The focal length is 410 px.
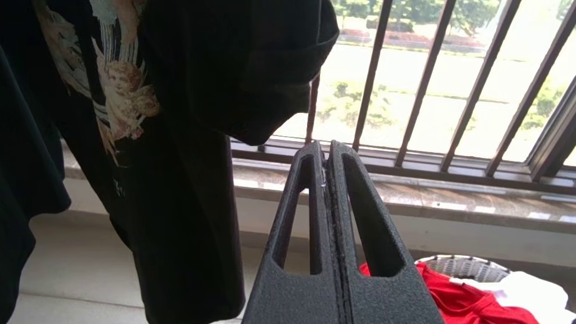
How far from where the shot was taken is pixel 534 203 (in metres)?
1.144

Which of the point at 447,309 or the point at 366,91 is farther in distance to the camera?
the point at 366,91

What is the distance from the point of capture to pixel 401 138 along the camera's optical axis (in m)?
1.137

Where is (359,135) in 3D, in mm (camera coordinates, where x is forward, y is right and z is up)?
(1099, 191, 71)

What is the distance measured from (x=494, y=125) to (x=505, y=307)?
50.0 cm

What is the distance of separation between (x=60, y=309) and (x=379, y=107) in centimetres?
105.3

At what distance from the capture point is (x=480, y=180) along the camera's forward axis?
3.748 feet

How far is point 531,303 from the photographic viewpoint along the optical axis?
2.652ft

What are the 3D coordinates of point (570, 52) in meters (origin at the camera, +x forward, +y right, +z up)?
(0.938, 0.651, 0.253)

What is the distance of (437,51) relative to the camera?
0.924 metres

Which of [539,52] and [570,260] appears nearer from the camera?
[539,52]

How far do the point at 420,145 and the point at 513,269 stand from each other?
525mm

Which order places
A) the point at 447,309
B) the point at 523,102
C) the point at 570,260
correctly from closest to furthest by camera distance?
the point at 447,309 → the point at 523,102 → the point at 570,260

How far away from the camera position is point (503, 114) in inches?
41.63

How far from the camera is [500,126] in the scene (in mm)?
1087

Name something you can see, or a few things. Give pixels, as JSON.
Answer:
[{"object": "black printed shirt", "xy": [107, 97]}]

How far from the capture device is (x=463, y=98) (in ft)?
3.385

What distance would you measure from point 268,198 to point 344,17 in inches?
20.57
